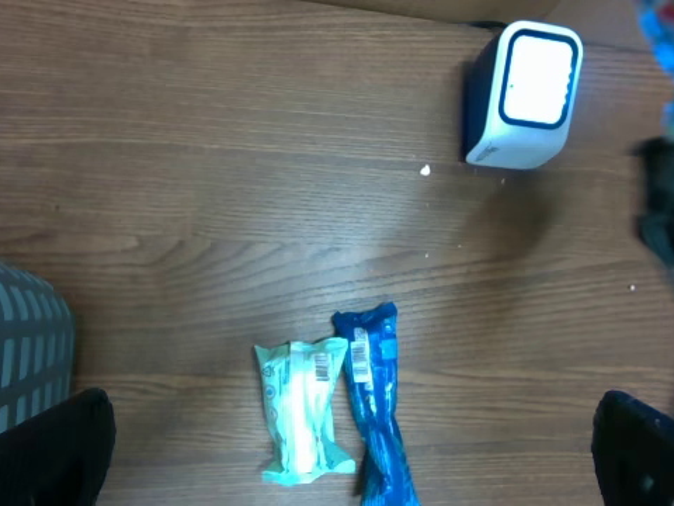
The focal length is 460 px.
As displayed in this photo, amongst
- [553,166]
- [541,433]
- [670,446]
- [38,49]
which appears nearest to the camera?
[670,446]

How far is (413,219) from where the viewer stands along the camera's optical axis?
0.47m

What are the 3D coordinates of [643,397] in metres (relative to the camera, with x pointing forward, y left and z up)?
(0.495, -0.342, -0.161)

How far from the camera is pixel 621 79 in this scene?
0.53 m

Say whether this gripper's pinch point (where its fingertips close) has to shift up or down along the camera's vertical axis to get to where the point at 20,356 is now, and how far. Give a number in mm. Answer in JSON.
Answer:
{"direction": "down", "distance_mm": 25}

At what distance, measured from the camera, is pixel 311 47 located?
0.47 metres

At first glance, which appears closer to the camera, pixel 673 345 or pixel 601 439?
pixel 601 439

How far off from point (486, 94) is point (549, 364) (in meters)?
0.29

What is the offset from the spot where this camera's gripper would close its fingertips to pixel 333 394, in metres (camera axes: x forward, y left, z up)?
(0.341, 0.004, -0.101)

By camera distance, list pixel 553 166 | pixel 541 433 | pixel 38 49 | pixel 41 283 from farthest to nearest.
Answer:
1. pixel 553 166
2. pixel 541 433
3. pixel 38 49
4. pixel 41 283

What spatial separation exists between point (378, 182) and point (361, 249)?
0.07 meters

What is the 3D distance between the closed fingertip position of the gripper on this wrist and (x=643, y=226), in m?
0.26

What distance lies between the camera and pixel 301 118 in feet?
1.50

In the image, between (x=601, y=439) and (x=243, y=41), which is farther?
(x=243, y=41)

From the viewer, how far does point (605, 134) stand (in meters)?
0.52

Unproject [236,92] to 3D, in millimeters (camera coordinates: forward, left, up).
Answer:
(450, 98, 158)

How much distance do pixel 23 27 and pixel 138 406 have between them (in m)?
0.36

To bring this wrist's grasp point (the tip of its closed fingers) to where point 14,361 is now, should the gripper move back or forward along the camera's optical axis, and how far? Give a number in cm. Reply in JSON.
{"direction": "forward", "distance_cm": 16.1}

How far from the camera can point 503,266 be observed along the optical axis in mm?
481

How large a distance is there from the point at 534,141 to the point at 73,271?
17.49 inches

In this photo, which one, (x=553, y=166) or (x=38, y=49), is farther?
(x=553, y=166)

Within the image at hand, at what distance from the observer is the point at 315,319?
0.44m

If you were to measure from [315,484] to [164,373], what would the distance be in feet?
0.57

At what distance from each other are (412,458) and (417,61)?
41.1cm

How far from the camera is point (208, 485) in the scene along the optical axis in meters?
0.41

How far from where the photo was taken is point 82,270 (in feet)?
1.34

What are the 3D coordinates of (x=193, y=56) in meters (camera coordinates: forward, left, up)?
(0.446, 0.140, 0.191)
